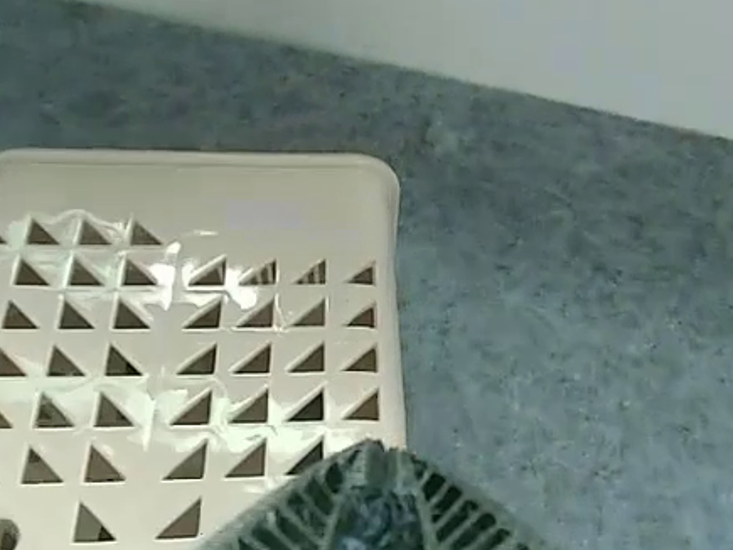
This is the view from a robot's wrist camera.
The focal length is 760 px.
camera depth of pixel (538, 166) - 36.5cm
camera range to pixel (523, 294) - 32.5cm
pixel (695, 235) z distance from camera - 34.3cm
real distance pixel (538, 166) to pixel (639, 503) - 16.7cm
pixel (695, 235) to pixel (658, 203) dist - 2.3cm
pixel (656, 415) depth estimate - 29.4cm
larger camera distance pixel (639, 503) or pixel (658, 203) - pixel (658, 203)
